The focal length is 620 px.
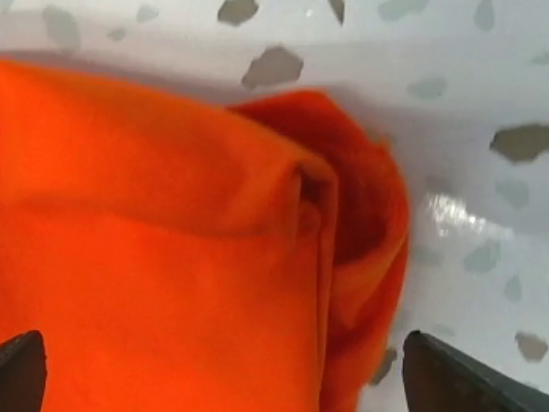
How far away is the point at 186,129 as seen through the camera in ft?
0.542

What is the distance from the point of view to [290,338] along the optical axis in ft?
0.603

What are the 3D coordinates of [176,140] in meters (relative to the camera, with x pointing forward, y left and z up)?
(0.165, 0.026, 0.017)

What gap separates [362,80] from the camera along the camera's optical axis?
188 mm

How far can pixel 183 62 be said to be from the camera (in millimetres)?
209

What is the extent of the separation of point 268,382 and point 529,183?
3.85 inches

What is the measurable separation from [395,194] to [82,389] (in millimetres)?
149

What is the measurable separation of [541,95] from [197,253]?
0.344 feet

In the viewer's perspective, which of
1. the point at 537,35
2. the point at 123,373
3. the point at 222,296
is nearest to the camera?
the point at 537,35

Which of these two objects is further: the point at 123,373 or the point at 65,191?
the point at 123,373

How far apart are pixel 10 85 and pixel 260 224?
9.6 centimetres

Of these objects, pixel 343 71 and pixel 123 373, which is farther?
pixel 123 373

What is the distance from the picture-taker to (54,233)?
0.217 meters

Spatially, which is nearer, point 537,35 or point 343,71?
point 537,35

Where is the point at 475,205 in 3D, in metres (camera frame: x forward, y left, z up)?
(0.188, -0.059, 0.000)

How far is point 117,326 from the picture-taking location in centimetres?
22.0

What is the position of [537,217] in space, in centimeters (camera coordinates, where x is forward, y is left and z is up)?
(18.2, -7.5, -0.4)

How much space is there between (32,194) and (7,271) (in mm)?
58

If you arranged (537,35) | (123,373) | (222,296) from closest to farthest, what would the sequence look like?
(537,35) → (222,296) → (123,373)

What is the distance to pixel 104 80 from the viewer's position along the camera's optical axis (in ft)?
0.613

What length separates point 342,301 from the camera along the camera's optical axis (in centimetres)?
18.2

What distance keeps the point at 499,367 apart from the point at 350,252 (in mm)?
70

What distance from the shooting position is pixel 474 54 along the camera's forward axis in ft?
0.574
